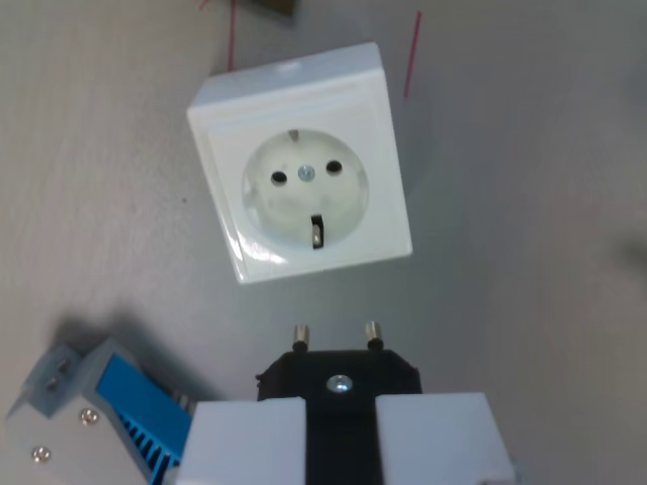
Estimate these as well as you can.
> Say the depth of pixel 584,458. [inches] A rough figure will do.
12 in
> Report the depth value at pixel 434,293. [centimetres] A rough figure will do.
27 cm
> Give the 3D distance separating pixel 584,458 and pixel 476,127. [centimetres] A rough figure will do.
18 cm
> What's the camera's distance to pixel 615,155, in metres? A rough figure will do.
0.24 m
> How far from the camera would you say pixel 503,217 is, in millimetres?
250 mm
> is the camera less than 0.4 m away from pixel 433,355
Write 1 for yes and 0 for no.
1
